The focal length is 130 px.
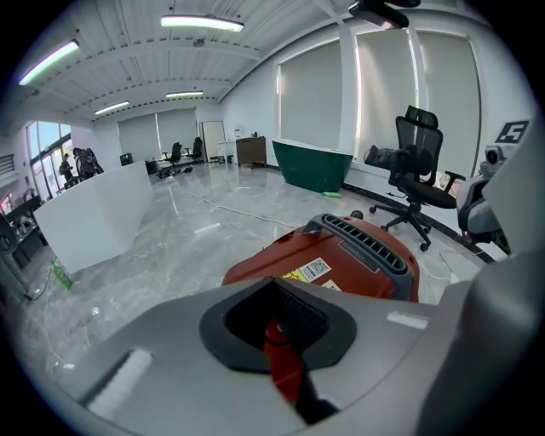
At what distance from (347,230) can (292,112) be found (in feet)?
10.068

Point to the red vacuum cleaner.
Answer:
(362, 255)

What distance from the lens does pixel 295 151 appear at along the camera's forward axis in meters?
1.545

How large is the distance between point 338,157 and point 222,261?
1.522 meters

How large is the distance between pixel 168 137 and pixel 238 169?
4347mm

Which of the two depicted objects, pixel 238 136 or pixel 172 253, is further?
pixel 238 136

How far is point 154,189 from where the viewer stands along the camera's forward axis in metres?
1.923

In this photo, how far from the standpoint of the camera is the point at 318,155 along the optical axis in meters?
1.361

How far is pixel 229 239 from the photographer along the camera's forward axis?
0.816 m

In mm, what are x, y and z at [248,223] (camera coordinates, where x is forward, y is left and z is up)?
(984, 185, -61)

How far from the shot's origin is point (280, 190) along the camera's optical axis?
66.16 inches

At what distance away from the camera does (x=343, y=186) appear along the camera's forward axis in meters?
1.825

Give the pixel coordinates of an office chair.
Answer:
(417, 183)

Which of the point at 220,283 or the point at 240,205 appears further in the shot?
the point at 240,205

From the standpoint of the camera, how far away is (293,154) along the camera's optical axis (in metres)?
1.594

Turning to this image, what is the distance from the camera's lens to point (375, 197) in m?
1.463

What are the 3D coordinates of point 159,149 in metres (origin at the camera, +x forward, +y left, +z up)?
(4.142, 4.889, 2.895)

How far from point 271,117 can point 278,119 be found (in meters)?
0.243

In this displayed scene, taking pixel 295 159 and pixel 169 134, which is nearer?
pixel 295 159
